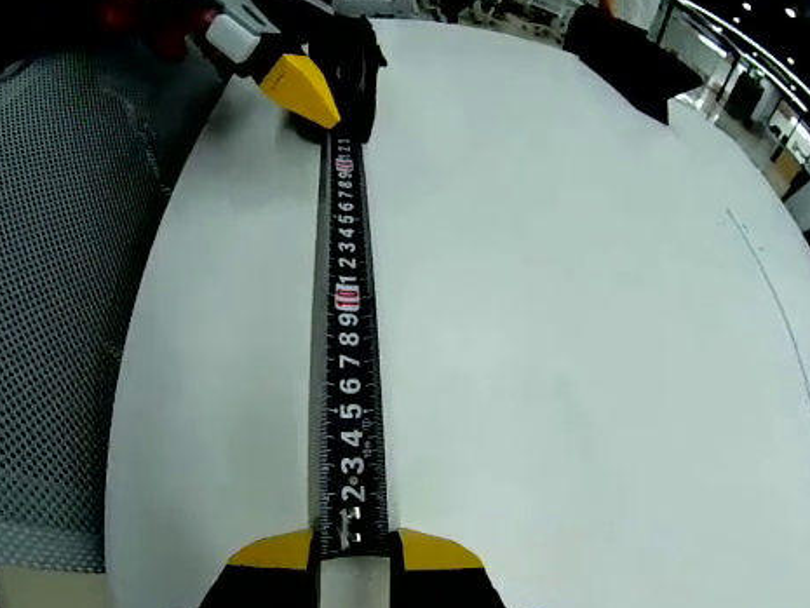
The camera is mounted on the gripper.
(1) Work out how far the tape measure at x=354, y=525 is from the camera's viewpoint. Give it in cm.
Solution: 11
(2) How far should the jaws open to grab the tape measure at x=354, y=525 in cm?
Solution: 2
